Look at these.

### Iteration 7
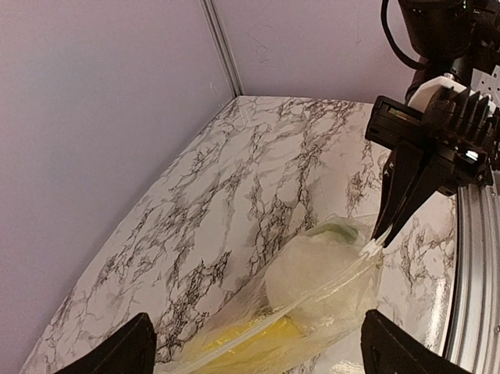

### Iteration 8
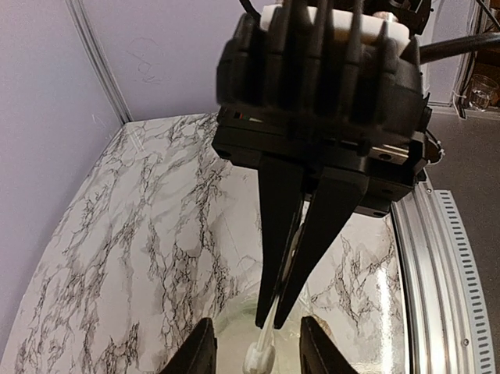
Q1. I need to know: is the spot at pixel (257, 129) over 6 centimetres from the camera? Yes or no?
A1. Yes

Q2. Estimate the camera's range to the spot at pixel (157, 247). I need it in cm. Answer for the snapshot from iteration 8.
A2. 43.1

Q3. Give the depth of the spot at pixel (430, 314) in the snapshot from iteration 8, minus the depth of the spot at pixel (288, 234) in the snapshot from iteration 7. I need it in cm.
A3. -18.5

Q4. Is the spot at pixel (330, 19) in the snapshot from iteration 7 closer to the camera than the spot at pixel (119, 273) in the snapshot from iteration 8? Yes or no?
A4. No

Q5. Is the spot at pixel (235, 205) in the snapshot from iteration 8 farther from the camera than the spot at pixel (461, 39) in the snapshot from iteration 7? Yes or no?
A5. Yes

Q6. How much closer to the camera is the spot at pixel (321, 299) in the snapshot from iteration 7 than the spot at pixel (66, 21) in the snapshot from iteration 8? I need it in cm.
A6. 28.8

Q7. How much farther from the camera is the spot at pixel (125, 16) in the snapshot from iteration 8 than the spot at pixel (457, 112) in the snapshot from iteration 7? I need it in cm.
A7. 44.6

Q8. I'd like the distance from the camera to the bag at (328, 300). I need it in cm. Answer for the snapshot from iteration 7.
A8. 19.4

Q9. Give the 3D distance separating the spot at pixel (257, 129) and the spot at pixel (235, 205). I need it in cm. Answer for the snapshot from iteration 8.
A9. 35.8

